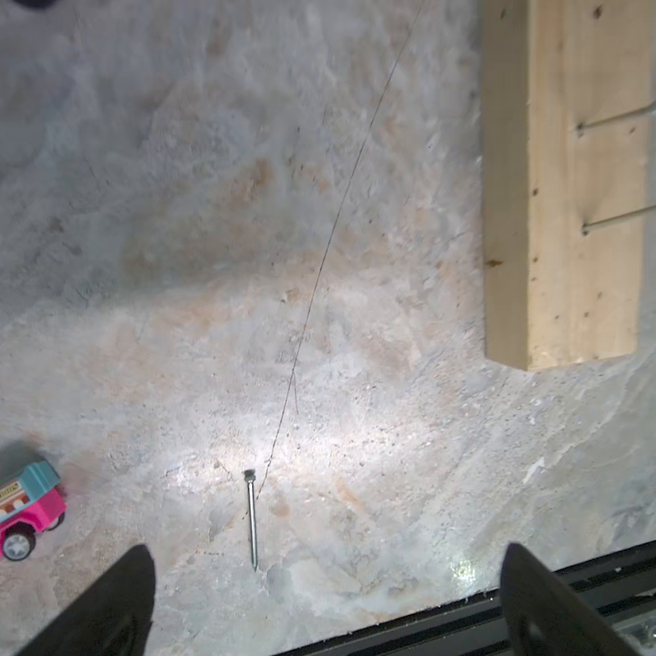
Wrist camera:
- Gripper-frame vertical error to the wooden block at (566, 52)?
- Up 125 millimetres.
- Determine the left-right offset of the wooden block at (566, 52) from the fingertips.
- Right 121 millimetres.
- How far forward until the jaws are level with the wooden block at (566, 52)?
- Around 168 millimetres.
